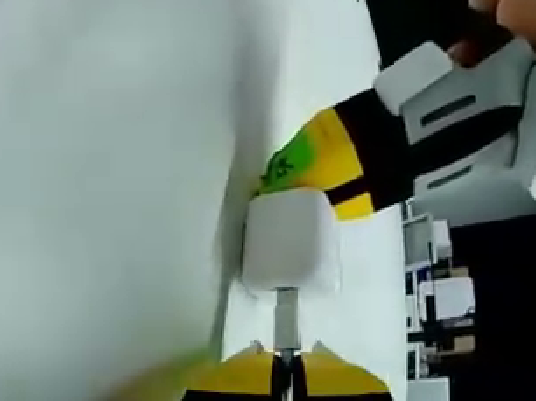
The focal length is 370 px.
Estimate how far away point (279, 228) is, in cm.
13.5
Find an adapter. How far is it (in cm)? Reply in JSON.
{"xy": [291, 244], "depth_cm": 13.1}
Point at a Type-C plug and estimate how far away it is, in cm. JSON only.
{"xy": [286, 321], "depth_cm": 11.7}
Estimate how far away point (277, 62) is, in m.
0.245
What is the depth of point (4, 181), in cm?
6.1
